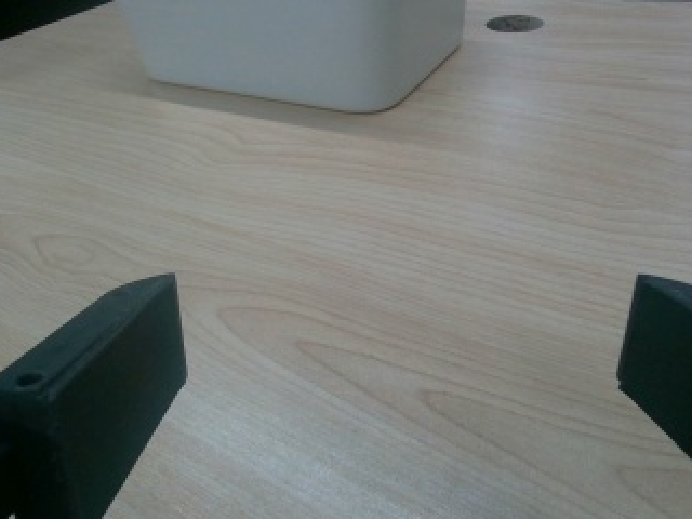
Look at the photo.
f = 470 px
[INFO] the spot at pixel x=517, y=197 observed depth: 226 mm
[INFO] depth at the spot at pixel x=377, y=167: 260 mm
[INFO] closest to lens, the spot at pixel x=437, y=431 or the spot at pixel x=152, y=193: the spot at pixel x=437, y=431
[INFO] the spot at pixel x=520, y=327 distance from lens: 169 mm
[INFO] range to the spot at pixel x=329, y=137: 292 mm
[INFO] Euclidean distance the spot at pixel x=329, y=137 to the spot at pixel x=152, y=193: 109 mm
